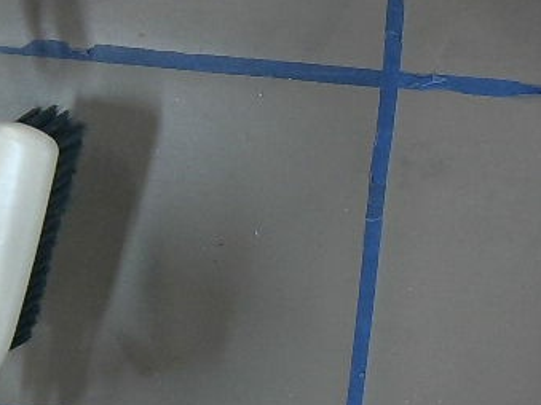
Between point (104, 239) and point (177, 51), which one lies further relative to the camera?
point (104, 239)

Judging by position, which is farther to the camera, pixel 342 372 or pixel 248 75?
pixel 342 372

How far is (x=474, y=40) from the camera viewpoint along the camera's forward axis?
16.39 inches

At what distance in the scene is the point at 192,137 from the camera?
1.474 ft

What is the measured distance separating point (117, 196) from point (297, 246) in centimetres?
11.4

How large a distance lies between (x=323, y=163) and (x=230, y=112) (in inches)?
2.46

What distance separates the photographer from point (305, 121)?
17.24 inches

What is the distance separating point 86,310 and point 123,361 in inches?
1.59

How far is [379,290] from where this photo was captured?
1.487 ft

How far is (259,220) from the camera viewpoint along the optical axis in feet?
1.49

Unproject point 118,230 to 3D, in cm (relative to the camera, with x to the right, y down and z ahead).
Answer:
(-9.3, 1.7, 46.7)

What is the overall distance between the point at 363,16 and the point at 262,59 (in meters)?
0.06

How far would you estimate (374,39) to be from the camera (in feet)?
1.39

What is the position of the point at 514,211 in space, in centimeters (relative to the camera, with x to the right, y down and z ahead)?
(14.5, 0.5, 43.3)

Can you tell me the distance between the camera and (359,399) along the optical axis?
1.540 feet

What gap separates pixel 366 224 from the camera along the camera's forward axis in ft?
1.46

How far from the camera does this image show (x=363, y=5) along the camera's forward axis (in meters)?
0.42

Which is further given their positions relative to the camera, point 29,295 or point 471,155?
point 29,295

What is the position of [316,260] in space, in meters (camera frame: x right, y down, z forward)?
(0.028, 0.036, 0.455)

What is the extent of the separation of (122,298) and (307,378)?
0.418ft

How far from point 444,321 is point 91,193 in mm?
231
